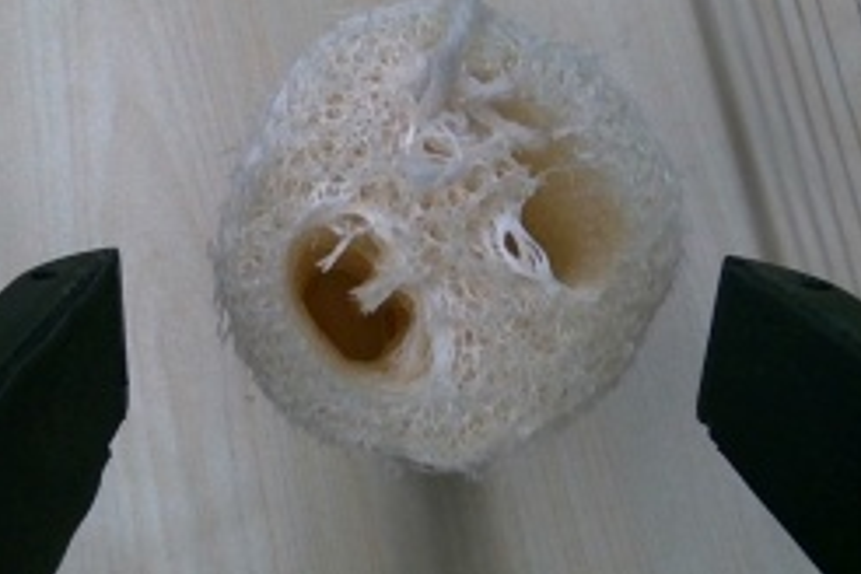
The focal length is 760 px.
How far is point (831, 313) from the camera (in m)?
0.079
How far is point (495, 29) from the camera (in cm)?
9.6
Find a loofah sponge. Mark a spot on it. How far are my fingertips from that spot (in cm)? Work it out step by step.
Where the fingertips would meet: pixel (398, 278), depth ≈ 11.2 cm
Loofah sponge: pixel (446, 253), depth ≈ 9.5 cm
Ahead = object depth − fingertip depth = 9.5 − 11.2 = -1.7 cm
Right of the fingertips ≈ 0.5 cm
Down from the fingertips ≈ -0.4 cm
Total distance = √(ahead² + right² + down²) = √((-1.7)² + 0.5² + (-0.4)²) = 1.8 cm
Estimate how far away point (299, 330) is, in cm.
9.8
